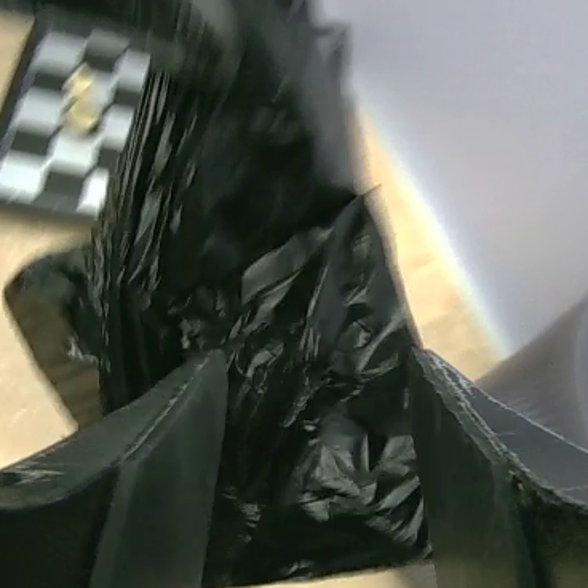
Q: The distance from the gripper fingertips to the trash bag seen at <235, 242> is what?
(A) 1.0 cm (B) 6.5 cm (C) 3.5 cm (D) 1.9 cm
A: C
